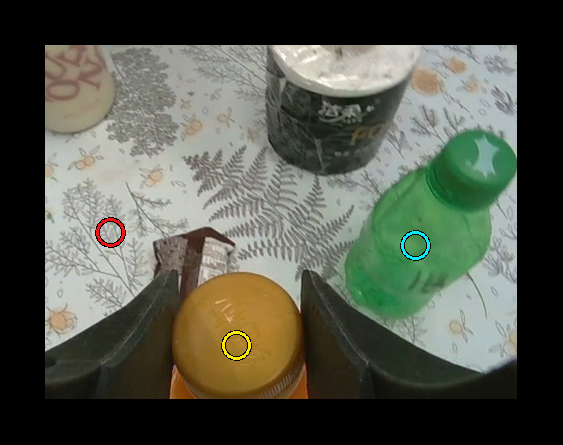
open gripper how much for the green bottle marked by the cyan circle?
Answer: 5.8 cm.
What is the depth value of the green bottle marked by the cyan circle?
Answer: 21.5 cm.
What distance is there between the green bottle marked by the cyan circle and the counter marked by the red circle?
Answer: 22.8 cm.
